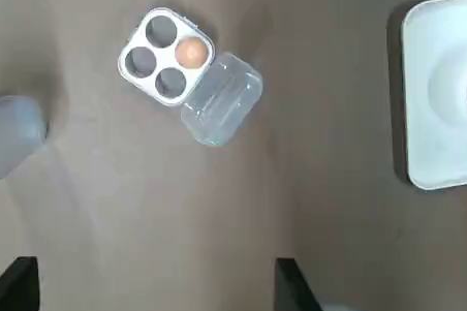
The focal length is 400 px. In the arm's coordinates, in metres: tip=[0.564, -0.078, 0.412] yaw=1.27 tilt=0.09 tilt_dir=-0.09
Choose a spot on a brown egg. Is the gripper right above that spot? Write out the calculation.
Brown egg: at (191, 53)
Spot straight below the gripper: (173, 107)
Gap right in the image ≈ 0.024 m
Gap up in the image ≈ 0.074 m
Image right, in the arm's axes = (cos(yaw), sin(yaw)) = (cos(1.27), sin(1.27)) = (0.296, 0.955)
Image up, in the arm's axes = (-sin(yaw), cos(yaw)) = (-0.955, 0.296)
Move = gap right · image right + gap up · image up = 0.024 · (0.296, 0.955) + 0.074 · (-0.955, 0.296) = (-0.064, 0.045) m
Goal = tip + move = (0.564, -0.078) + (-0.064, 0.045) = (0.500, -0.033) m
Length of the move = √((-0.064)² + 0.045²) = 0.078 m
Lined up (within 0.02 m)? 0.078 ≥ 0.02, so no
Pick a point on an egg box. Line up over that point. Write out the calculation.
Egg box: at (177, 68)
Spot straight below the gripper: (173, 107)
Gap right in the image ≈ 0.006 m
Gap up in the image ≈ 0.055 m
Image right, in the arm's axes = (cos(yaw), sin(yaw)) = (cos(1.27), sin(1.27)) = (0.296, 0.955)
Image up, in the arm's axes = (-sin(yaw), cos(yaw)) = (-0.955, 0.296)
Move = gap right · image right + gap up · image up = 0.006 · (0.296, 0.955) + 0.055 · (-0.955, 0.296) = (-0.051, 0.022) m
Goal = tip + move = (0.564, -0.078) + (-0.051, 0.022) = (0.513, -0.056) m
Length of the move = √((-0.051)² + 0.022²) = 0.056 m
Lined up before moving (within 0.02 m)? 0.056 ≥ 0.02, so no
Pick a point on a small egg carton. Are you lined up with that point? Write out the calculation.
Small egg carton: at (148, 61)
Spot straight below the gripper: (173, 107)
Gap right in the image ≈ -0.032 m
Gap up in the image ≈ 0.064 m
Image right, in the arm's axes = (cos(yaw), sin(yaw)) = (cos(1.27), sin(1.27)) = (0.296, 0.955)
Image up, in the arm's axes = (-sin(yaw), cos(yaw)) = (-0.955, 0.296)
Move = gap right · image right + gap up · image up = -0.032 · (0.296, 0.955) + 0.064 · (-0.955, 0.296) = (-0.071, -0.012) m
Goal = tip + move = (0.564, -0.078) + (-0.071, -0.012) = (0.493, -0.090) m
Length of the move = √((-0.071)² + (-0.012)²) = 0.072 m
Lined up (within 0.02 m)? 0.072 ≥ 0.02, so no
